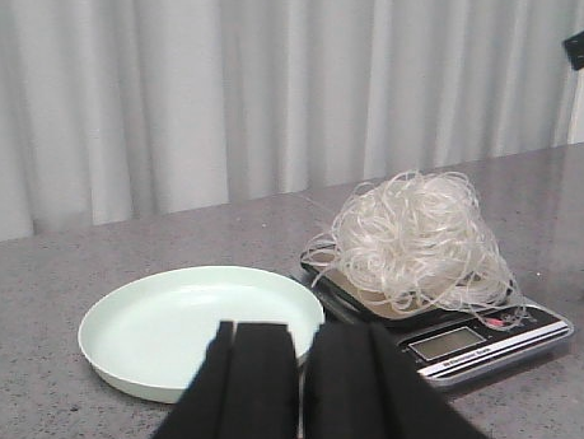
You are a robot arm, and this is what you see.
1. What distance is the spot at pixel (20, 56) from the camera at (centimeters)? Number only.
65.6
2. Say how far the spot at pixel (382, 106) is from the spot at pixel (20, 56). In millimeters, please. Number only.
465
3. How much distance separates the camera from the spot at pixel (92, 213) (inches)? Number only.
28.9
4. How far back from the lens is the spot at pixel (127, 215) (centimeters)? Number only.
75.4
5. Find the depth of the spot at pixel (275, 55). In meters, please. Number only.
0.794
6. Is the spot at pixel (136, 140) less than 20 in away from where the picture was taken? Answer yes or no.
No
